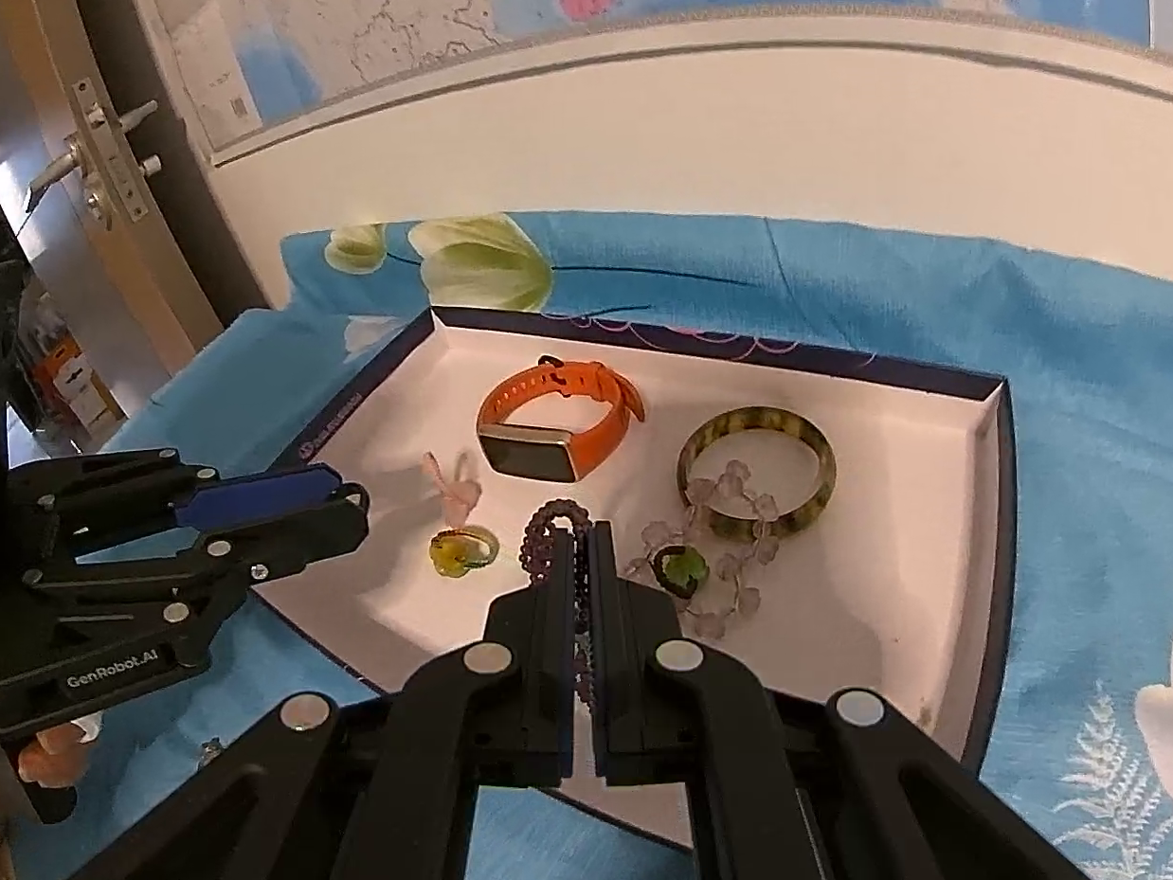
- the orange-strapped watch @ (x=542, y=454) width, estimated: 2.6 inches
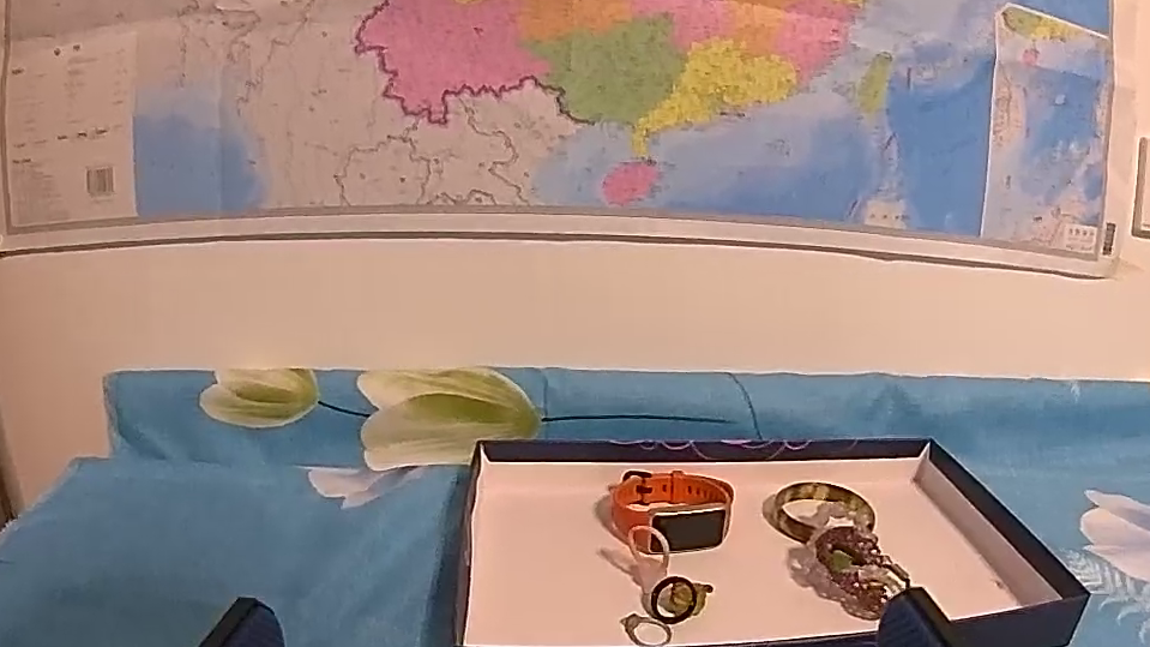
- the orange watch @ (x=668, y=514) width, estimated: 2.4 inches
